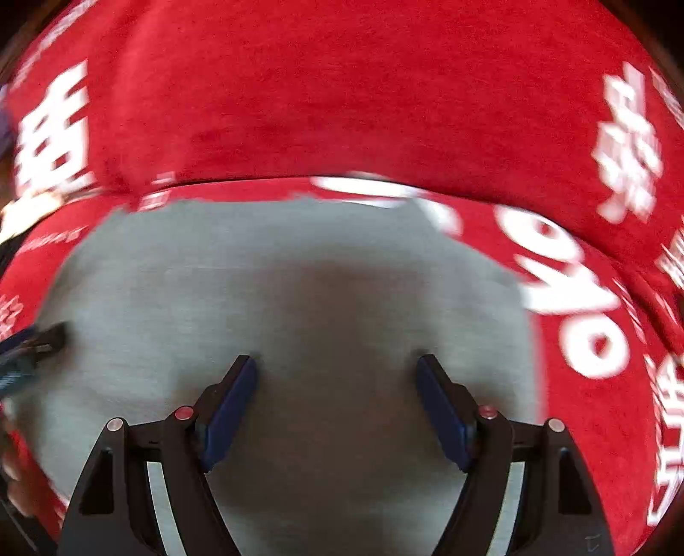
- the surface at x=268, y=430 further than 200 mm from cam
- No.
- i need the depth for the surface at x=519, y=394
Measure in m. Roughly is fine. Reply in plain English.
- Seen from the camera, the surface at x=519, y=394 lies at a depth of 0.12 m.
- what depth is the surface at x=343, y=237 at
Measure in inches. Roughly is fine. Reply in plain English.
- The camera sees the surface at x=343, y=237 at a depth of 7 in.
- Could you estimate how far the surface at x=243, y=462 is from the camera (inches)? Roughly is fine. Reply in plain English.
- The distance from the camera to the surface at x=243, y=462 is 4 in.
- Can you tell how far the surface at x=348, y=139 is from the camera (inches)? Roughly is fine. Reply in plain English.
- In camera coordinates, the surface at x=348, y=139 has a depth of 8 in.
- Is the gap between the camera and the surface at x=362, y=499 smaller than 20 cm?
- Yes.
